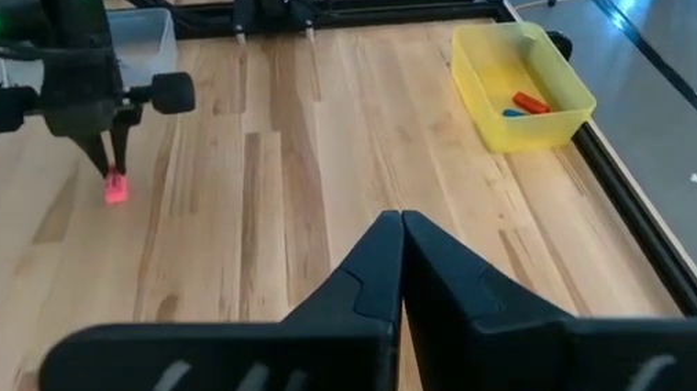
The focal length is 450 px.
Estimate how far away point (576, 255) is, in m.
0.46
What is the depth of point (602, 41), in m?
2.29
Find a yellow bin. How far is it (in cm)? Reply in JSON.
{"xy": [508, 61], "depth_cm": 65.9}
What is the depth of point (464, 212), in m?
0.49
